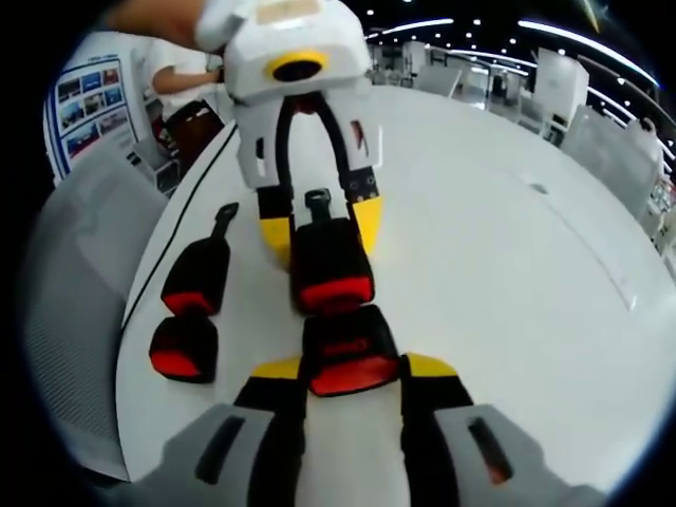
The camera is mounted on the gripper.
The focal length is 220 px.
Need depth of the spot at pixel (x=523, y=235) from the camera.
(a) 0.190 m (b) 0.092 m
a
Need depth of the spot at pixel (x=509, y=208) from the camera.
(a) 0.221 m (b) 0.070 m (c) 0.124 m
a
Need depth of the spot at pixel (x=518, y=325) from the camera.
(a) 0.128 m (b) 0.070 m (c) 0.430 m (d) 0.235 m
a
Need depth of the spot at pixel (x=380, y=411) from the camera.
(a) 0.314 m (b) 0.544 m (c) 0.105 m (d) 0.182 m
c
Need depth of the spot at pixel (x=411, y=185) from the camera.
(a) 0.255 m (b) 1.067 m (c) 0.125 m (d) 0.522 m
a
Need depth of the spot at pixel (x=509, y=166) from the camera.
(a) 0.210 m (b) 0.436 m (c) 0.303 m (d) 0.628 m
c
